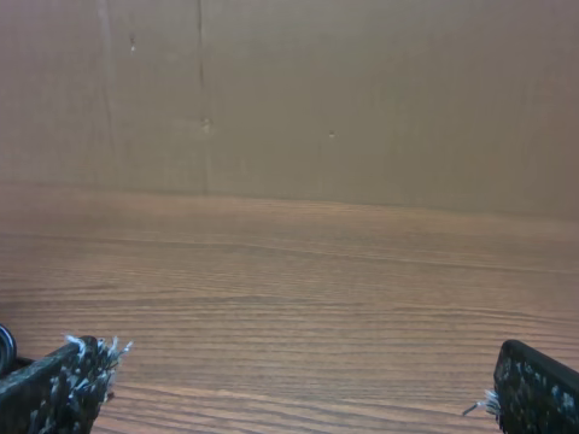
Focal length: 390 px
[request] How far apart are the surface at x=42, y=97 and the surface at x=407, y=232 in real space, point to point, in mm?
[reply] 580mm
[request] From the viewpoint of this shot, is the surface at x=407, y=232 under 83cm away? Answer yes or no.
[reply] Yes
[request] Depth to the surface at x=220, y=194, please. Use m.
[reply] 0.648m
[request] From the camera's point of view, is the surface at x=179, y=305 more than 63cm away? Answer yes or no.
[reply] No
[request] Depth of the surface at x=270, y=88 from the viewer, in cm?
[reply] 57.1cm
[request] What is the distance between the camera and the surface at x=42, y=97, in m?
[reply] 0.605m
